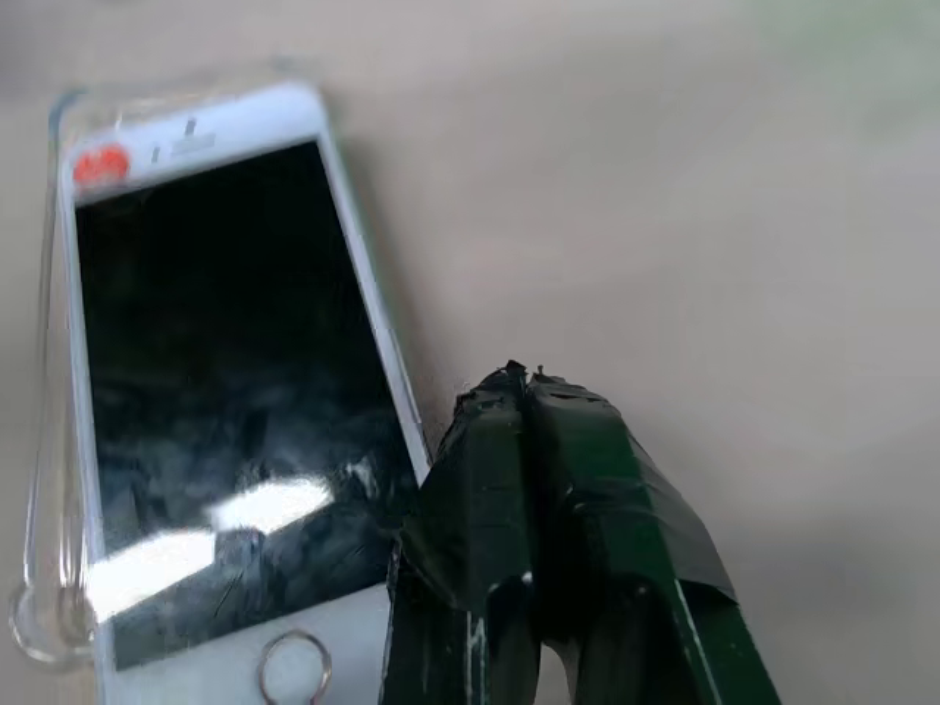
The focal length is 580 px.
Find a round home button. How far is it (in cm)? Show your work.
Pixel: (293, 664)
Edges: (259, 668), (329, 668)
Size in the image = 329 - 259 = 70 px
True size: about 1.1 cm
Depth = focal length * true size / size in the image = 580 * 1.1 / 70 = 9.1 cm
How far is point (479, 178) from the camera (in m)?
0.135
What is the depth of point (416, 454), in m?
0.103
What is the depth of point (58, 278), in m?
0.125
